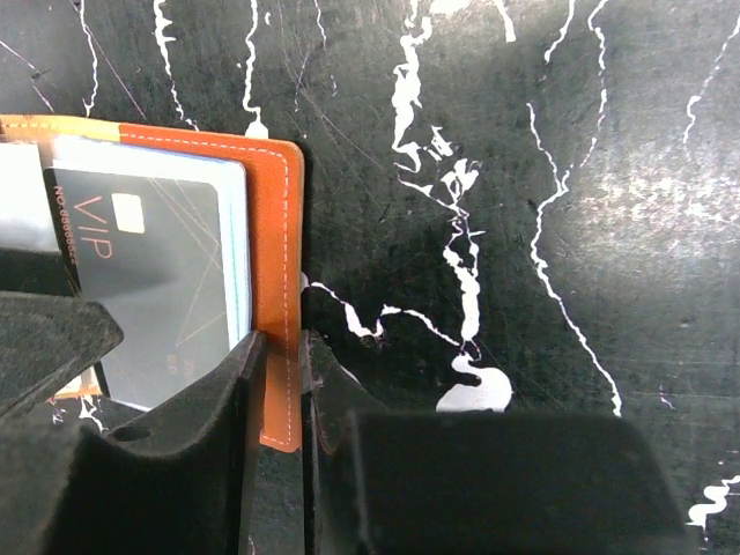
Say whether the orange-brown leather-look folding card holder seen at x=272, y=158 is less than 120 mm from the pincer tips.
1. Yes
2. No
1.
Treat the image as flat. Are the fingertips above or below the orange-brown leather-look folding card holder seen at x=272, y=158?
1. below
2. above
1.
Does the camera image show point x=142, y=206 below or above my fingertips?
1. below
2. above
2.
